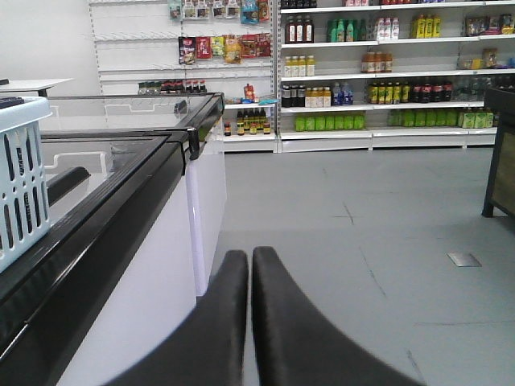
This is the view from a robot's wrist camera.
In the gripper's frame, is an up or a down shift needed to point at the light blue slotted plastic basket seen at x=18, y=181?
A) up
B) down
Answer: B
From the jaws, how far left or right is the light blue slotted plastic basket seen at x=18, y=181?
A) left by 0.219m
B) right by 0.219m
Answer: A
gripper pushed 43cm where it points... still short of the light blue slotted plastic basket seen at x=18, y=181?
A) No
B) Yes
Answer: A
